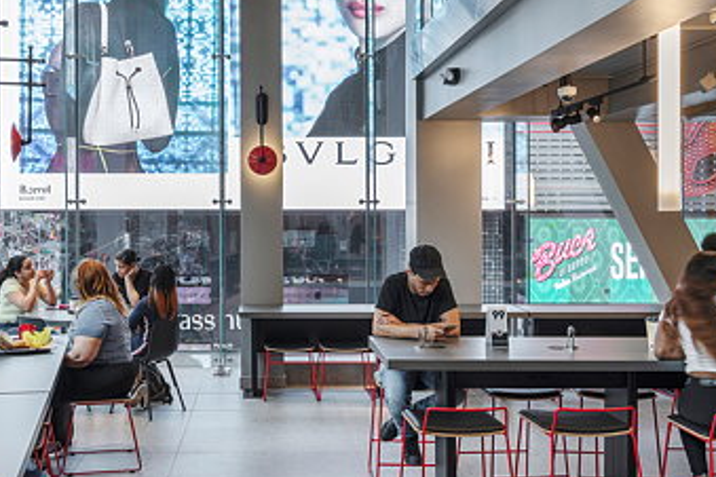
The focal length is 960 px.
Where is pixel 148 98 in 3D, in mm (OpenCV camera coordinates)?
(-2282, -1528, 10260)

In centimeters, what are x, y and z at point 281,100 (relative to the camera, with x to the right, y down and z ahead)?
(-75, -136, 936)

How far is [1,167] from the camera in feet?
33.0

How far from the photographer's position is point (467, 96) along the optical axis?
7.90 metres

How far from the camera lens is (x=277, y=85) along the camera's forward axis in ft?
30.4

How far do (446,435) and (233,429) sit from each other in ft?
10.1

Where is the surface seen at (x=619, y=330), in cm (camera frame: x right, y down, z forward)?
(252, 86, 981)

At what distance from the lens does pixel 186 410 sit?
26.8 feet

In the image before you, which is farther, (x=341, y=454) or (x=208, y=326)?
(x=208, y=326)

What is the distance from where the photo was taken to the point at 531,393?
21.0ft

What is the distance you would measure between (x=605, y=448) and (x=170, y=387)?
4504 mm

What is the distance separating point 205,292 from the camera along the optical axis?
1047 cm

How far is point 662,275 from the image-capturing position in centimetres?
1006

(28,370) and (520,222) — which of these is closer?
(28,370)

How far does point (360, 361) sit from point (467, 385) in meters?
3.91

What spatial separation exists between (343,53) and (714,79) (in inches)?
163

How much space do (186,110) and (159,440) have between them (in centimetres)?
424

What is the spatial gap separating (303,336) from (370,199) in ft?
6.81

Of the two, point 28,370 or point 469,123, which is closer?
point 28,370

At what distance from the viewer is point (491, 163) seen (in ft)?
36.4

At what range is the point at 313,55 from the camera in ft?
33.9

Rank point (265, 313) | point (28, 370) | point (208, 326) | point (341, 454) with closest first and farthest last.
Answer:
point (28, 370)
point (341, 454)
point (265, 313)
point (208, 326)

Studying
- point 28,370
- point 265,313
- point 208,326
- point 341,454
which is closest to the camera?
point 28,370
